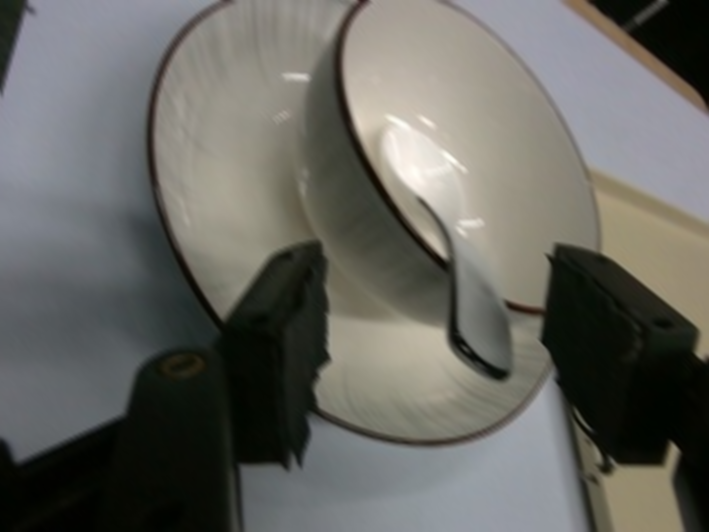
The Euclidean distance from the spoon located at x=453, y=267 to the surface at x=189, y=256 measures 7.3 cm.
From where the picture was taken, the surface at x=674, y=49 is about 128.7 cm away.
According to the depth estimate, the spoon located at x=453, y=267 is 10.8 cm from the camera.
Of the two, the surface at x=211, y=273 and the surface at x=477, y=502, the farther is the surface at x=477, y=502.
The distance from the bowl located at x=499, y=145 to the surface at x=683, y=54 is 147.2 cm.
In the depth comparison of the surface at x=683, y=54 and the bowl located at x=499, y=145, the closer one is the bowl located at x=499, y=145.
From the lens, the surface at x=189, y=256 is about 13.6 cm away.
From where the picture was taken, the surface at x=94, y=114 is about 15.9 cm away.
